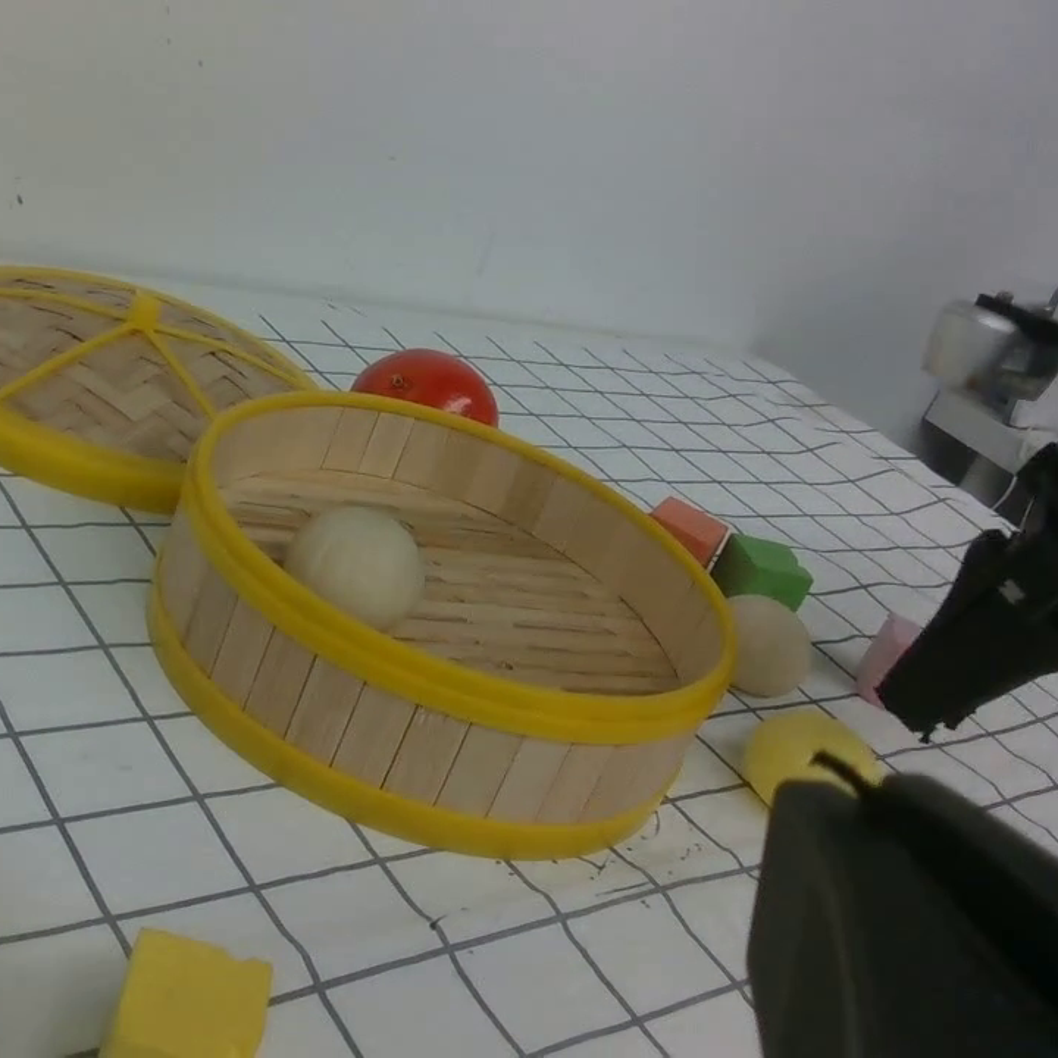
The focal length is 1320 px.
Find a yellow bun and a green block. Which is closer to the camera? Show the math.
Yellow bun: at (779, 744), depth ≈ 52.1 cm
Green block: at (760, 570), depth ≈ 63.9 cm
Depths: 52.1 < 63.9
Closer to the camera: yellow bun
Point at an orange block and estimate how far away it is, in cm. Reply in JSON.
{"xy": [707, 531], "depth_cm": 67.9}
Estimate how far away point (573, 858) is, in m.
0.46
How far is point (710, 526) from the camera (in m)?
0.68
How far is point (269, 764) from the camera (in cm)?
44.4
